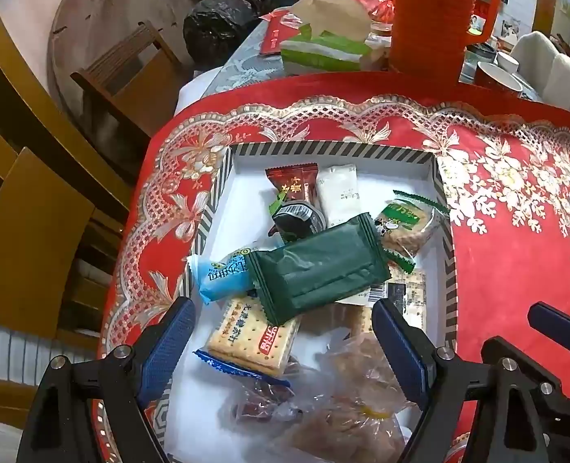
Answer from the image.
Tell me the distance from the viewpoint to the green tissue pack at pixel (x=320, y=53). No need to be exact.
~320 millimeters.

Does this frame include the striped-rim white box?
Yes.

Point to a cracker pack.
(x=254, y=339)

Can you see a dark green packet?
Yes.

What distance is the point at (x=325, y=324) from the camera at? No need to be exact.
~196 millimeters.

